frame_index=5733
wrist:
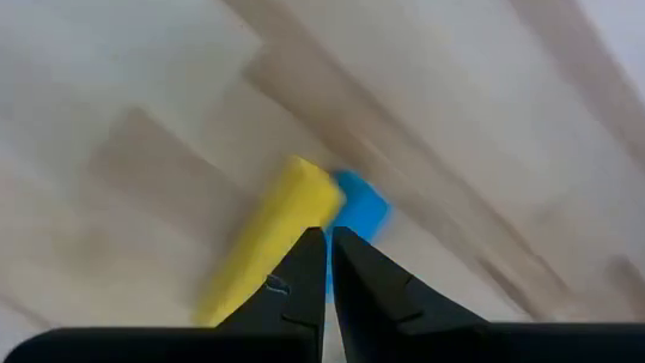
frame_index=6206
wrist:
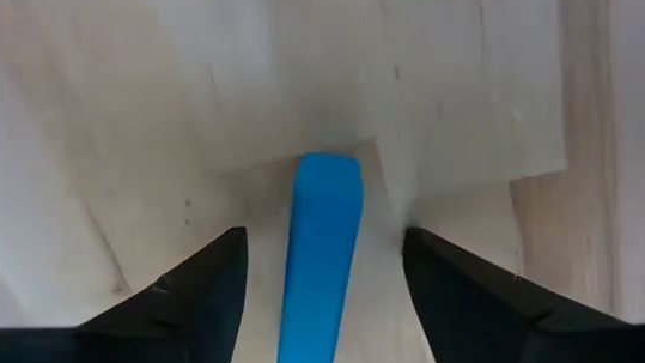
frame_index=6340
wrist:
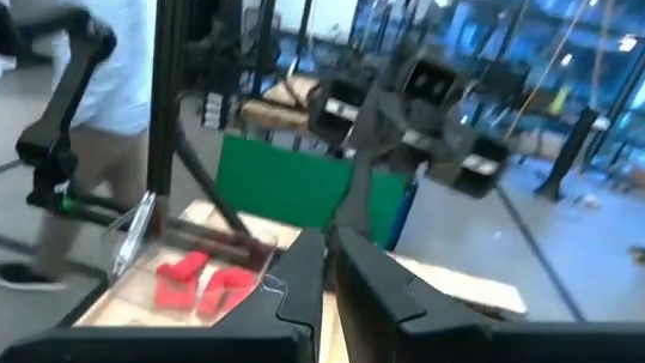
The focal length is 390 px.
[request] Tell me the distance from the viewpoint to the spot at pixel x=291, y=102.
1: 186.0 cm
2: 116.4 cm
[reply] 1
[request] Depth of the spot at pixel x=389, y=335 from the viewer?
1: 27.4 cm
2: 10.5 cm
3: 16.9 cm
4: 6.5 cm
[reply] 4
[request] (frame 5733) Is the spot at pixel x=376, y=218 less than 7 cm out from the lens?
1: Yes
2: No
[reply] 2
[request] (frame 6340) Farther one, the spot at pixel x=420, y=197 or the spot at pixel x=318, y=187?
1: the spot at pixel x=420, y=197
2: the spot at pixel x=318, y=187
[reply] 1
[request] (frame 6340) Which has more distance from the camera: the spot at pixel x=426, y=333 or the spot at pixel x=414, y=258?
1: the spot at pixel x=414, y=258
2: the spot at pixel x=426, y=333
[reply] 1
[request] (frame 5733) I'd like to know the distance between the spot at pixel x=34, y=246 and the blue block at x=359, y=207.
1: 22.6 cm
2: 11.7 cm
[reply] 2
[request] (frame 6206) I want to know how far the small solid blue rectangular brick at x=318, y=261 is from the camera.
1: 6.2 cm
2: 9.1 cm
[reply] 2
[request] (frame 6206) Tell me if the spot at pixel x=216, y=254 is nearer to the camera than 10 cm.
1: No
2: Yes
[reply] 2
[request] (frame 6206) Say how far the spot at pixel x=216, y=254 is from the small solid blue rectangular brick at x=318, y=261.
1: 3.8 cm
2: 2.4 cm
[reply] 2
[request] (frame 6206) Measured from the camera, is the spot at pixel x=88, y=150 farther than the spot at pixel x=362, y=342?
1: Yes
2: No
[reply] 2
